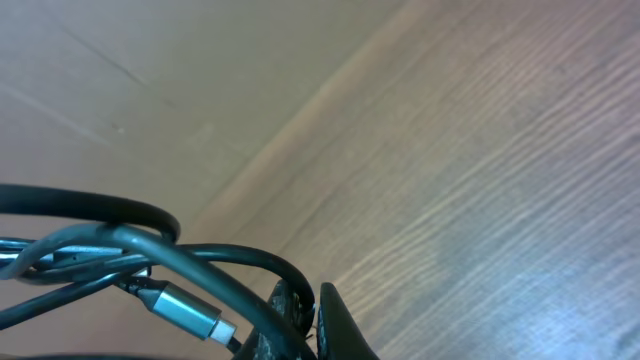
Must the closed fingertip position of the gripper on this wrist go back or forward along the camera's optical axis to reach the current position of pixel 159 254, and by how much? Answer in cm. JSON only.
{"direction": "back", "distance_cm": 2.5}

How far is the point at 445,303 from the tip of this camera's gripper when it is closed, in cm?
22.6

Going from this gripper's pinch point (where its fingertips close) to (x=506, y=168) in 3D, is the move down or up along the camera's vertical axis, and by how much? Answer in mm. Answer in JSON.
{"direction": "up", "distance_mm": 44}

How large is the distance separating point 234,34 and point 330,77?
187 mm

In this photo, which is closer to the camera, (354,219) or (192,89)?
(354,219)

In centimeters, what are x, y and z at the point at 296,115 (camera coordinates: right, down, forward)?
(-4.1, -12.3, 63.6)

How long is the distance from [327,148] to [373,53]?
0.634 ft

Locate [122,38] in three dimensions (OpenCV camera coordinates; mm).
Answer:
(-304, -218, 501)

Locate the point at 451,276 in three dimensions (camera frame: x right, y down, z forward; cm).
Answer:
(11.9, 8.7, 28.6)

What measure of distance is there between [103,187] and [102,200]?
2.174ft

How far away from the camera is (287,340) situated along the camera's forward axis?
61 millimetres

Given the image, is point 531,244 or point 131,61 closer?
point 531,244

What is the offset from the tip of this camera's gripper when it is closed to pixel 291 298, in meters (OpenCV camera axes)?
(-0.006, -0.005, -0.015)

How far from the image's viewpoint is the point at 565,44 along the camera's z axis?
32.2 centimetres

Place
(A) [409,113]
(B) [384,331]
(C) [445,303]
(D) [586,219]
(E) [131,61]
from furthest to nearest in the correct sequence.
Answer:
(E) [131,61], (A) [409,113], (B) [384,331], (C) [445,303], (D) [586,219]

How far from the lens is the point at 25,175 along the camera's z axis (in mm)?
576

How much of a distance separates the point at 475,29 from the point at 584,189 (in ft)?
0.868

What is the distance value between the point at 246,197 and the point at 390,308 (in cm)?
37.1

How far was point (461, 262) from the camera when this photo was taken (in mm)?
287

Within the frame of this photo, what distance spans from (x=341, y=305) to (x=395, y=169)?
0.331 meters

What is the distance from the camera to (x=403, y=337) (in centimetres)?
28.8

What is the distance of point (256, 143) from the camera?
66.4 cm

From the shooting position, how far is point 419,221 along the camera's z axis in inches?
13.17

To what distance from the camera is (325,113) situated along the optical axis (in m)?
0.566

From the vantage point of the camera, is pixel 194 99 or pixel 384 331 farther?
pixel 194 99

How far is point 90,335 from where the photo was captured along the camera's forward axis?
31.54 inches

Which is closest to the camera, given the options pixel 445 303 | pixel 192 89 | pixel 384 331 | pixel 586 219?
pixel 586 219
